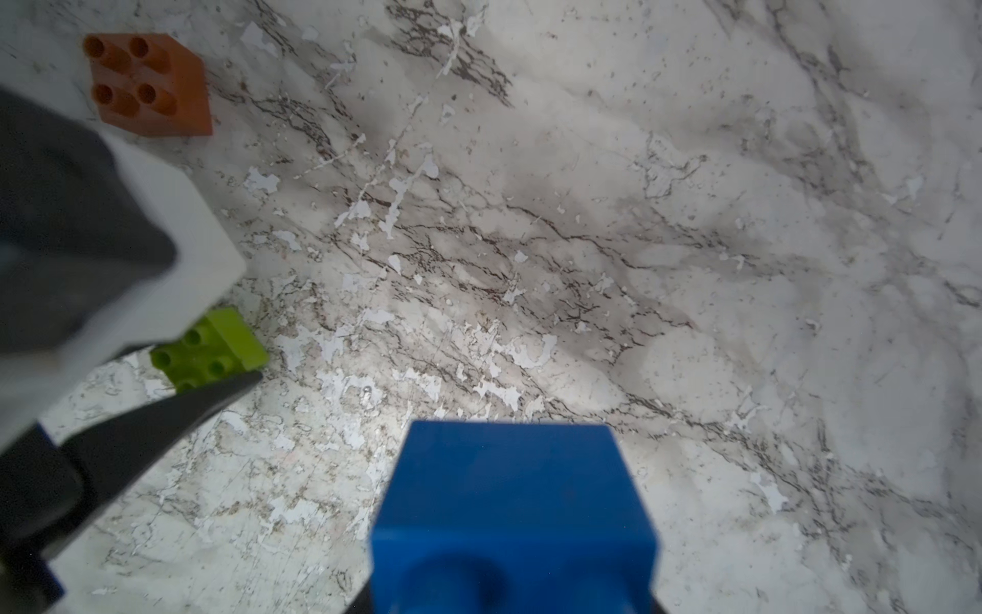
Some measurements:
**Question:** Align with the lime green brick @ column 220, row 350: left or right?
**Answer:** Left

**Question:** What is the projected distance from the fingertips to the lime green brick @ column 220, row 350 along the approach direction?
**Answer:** 6.7 cm

